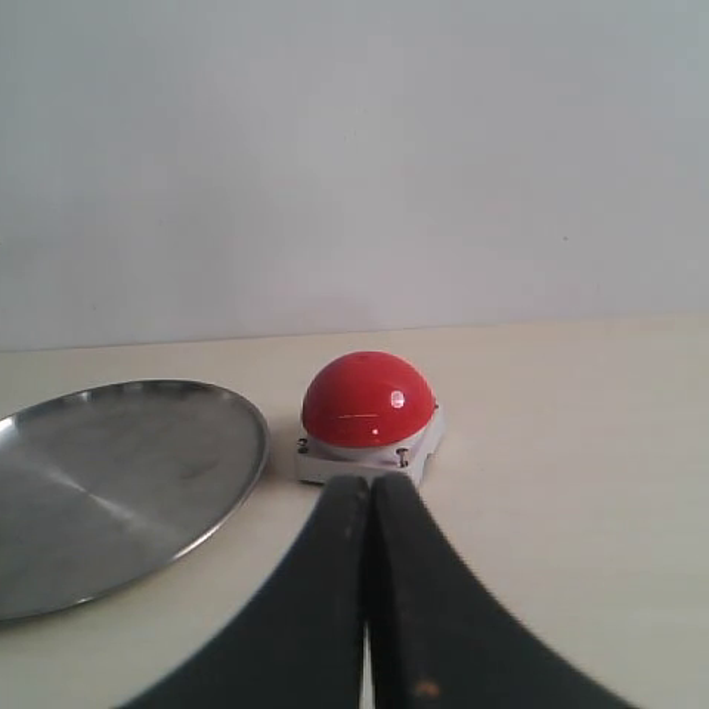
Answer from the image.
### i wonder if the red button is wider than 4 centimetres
yes

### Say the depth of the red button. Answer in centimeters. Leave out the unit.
46.5

